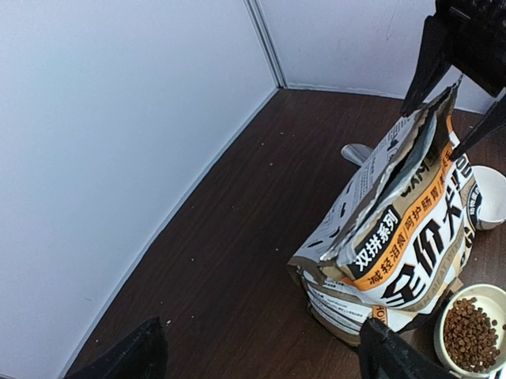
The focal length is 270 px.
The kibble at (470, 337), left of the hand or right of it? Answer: I'd say right.
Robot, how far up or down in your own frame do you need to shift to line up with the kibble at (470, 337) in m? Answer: Estimate: 0.178 m down.
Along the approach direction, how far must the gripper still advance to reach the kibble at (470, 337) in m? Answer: Looks like 0.082 m.
